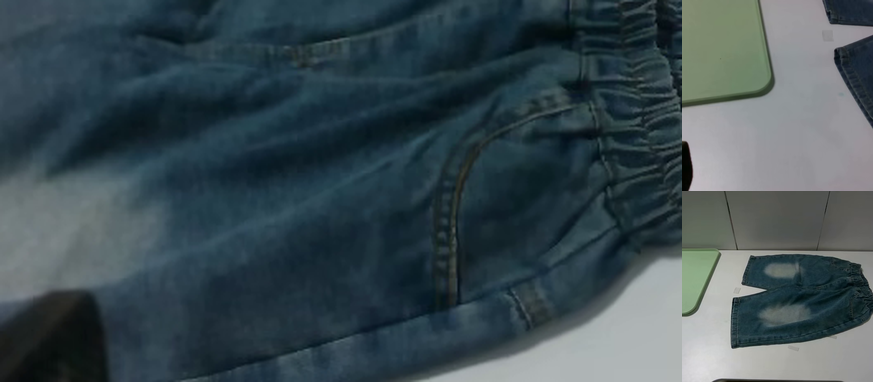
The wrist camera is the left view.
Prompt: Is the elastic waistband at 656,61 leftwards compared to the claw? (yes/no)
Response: no

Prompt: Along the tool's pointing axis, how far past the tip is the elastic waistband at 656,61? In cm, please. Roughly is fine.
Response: 33 cm.

